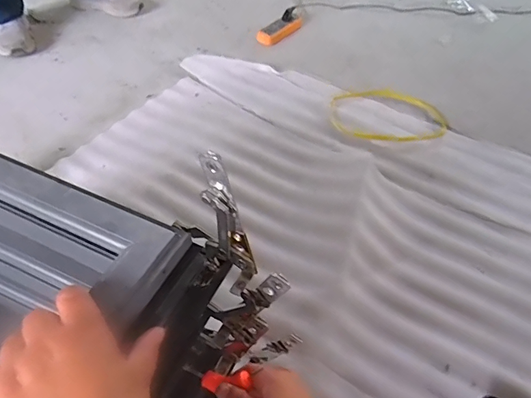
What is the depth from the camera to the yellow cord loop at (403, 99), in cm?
114.7
